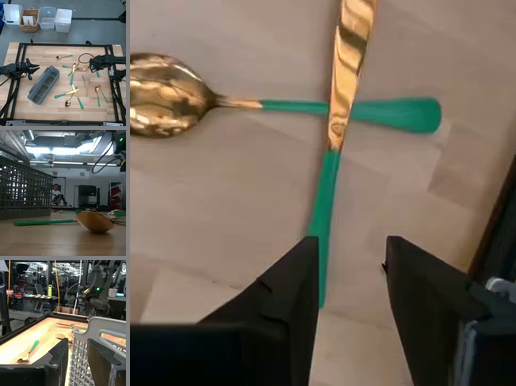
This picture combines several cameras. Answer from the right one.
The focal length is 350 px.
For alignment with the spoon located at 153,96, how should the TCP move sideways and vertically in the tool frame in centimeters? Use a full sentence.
Pointing the fingers straight at the spoon located at 153,96 calls for a shift of 10.0 centimeters left and 3.9 centimeters up.
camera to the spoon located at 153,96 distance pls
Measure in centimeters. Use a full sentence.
In camera coordinates, the spoon located at 153,96 has a depth of 18.2 centimeters.
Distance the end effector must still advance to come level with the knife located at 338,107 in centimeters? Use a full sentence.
Depth-wise, along the approach, the knife located at 338,107 lies in front of the fingers by 11.6 centimeters.
